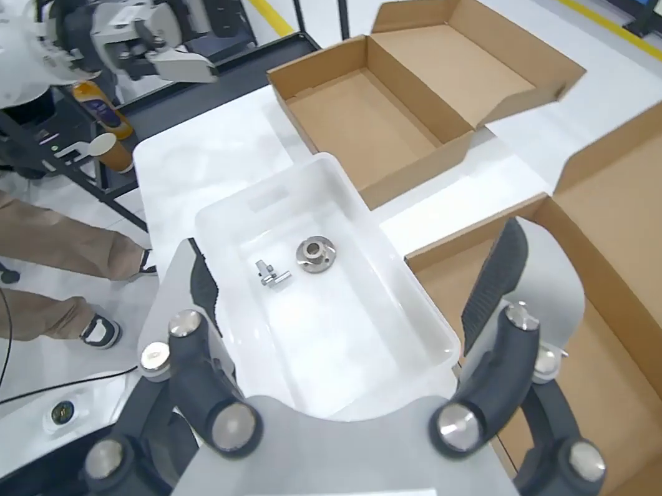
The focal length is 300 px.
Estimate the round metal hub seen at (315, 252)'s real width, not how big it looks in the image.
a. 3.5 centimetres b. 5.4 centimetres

b

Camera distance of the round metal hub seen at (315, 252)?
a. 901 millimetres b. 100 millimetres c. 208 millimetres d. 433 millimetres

d

